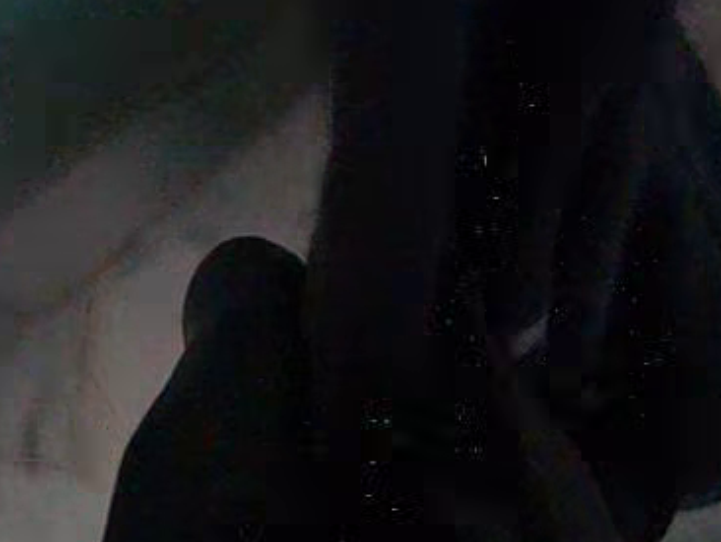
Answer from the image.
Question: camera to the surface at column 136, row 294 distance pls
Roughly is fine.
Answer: 79 centimeters

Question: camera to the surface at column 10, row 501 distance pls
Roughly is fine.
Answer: 77 centimeters

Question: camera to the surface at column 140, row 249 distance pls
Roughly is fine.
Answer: 80 centimeters

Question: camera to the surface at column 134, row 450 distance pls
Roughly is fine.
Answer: 6 centimeters

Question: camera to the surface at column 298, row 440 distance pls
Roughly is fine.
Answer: 6 centimeters

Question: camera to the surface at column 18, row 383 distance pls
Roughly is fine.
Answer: 80 centimeters

